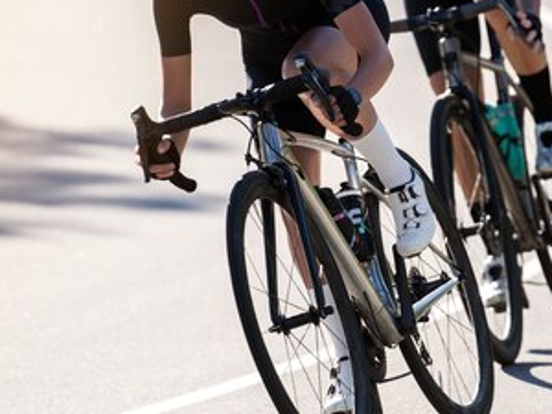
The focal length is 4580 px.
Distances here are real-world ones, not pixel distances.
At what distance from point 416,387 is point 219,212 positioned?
272 inches

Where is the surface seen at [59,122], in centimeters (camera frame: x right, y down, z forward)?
(-134, -52, 2835)

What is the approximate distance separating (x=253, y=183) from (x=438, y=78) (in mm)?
3988

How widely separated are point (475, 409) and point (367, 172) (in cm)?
90

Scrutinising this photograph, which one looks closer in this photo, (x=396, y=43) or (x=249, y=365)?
(x=249, y=365)

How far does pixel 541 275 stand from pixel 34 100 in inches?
395

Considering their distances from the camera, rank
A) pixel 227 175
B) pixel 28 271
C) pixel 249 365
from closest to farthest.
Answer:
pixel 249 365, pixel 28 271, pixel 227 175

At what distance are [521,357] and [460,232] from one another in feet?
2.49

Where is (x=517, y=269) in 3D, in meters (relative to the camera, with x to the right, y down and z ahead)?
(0.94, 0.24, 17.73)

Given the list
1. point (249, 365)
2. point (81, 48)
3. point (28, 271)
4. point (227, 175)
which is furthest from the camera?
point (81, 48)

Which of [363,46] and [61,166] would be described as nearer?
[363,46]

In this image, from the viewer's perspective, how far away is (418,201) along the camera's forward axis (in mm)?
15778

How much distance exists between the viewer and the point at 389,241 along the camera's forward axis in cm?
2159

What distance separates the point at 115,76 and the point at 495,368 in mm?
13542

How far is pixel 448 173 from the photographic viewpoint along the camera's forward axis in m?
17.3

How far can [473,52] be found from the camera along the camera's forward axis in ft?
59.2

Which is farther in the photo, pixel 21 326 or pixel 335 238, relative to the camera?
pixel 21 326

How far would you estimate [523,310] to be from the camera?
1923 centimetres

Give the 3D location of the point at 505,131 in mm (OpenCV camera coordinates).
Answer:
(899, -296, 17961)

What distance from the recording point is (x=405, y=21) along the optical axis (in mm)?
17055

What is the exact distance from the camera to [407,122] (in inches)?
1101

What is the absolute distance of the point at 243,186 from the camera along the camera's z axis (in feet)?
46.6

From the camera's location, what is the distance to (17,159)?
26496 mm
